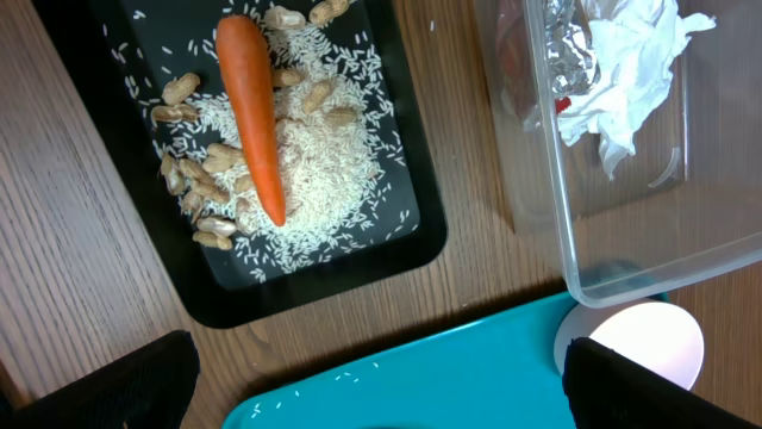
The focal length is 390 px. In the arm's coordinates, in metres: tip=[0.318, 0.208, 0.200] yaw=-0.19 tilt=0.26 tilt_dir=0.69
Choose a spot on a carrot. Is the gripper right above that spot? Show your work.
Carrot: at (242, 45)
Where the gripper would land: (337, 193)
Offset right in the image ≈ -0.055 m
Offset up in the image ≈ 0.095 m
Image right, in the arm's axes = (cos(yaw), sin(yaw)) = (cos(-0.19), sin(-0.19)) = (0.982, -0.189)
Image up, in the arm's axes = (-sin(yaw), cos(yaw)) = (0.189, 0.982)
Move = offset right · image right + offset up · image up = -0.055 · (0.982, -0.189) + 0.095 · (0.189, 0.982) = (-0.036, 0.104) m
New position = tip + move = (0.318, 0.208) + (-0.036, 0.104) = (0.282, 0.312) m
Distance to move = √((-0.036)² + 0.104²) = 0.110 m
Lined up (within 0.02 m)? 0.110 ≥ 0.02, so no
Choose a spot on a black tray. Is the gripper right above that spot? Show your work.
Black tray: at (223, 305)
Where the gripper would land: (337, 193)
Offset right in the image ≈ -0.086 m
Offset up in the image ≈ -0.081 m
Image right, in the arm's axes = (cos(yaw), sin(yaw)) = (cos(-0.19), sin(-0.19)) = (0.982, -0.189)
Image up, in the arm's axes = (-sin(yaw), cos(yaw)) = (0.189, 0.982)
Move = offset right · image right + offset up · image up = -0.086 · (0.982, -0.189) + (-0.081) · (0.189, 0.982) = (-0.100, -0.063) m
New position = tip + move = (0.318, 0.208) + (-0.100, -0.063) = (0.218, 0.145) m
Distance to move = √((-0.100)² + (-0.063)²) = 0.118 m
Lined up (within 0.02 m)? 0.118 ≥ 0.02, so no
